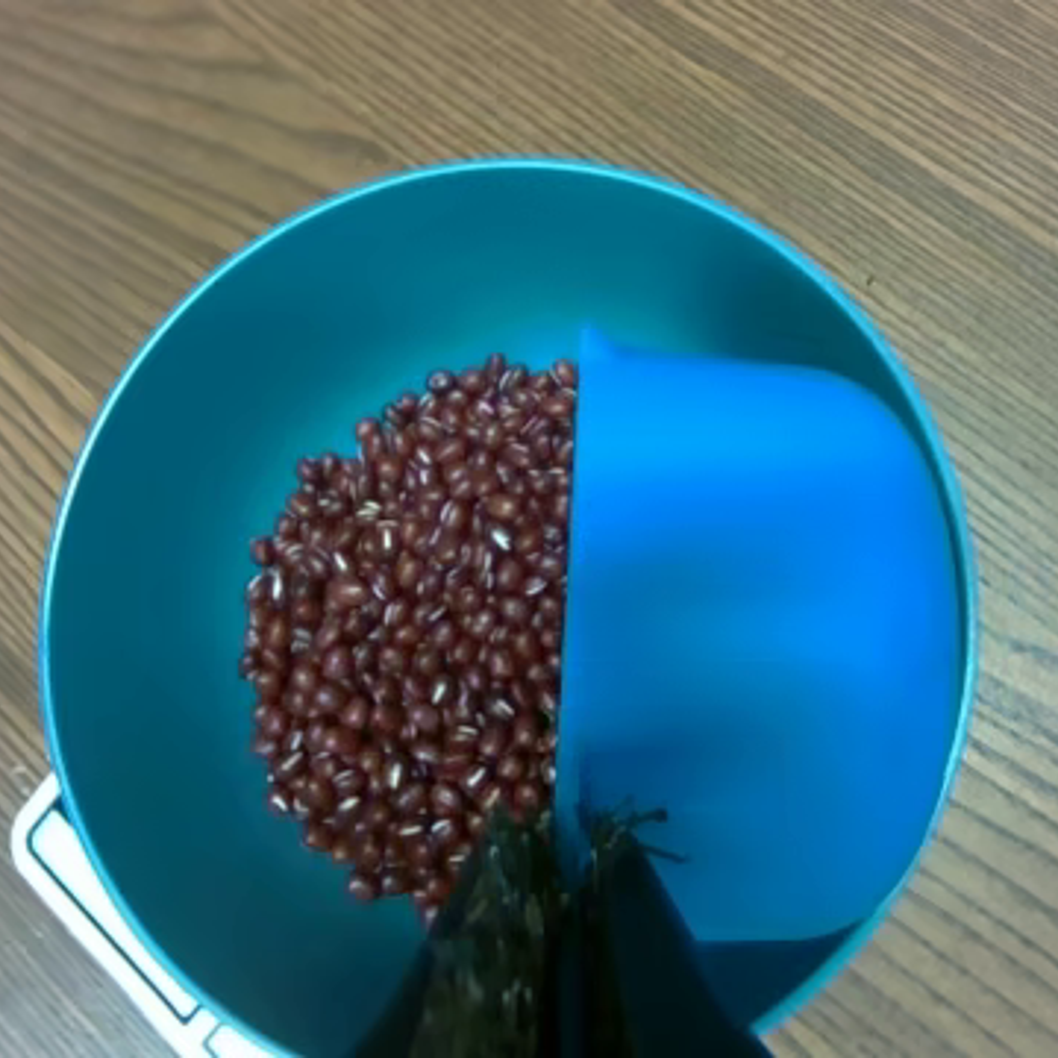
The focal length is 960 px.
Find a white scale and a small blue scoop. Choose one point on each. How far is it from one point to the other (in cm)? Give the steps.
White scale: at (45, 841), depth ≈ 25.7 cm
Small blue scoop: at (762, 621), depth ≈ 10.2 cm
Gap in the image plane ≈ 18.2 cm
Depth gap = 25.7 - 10.2 = 15.5 cm
Total distance = √(gap in the image plane² + depth gap²) = √(18.2² + 15.5²) = 23.9 cm
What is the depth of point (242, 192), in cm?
30.5
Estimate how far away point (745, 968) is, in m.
0.165
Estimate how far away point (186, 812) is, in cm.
19.1
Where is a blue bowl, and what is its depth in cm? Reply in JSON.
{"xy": [456, 263], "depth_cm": 20.6}
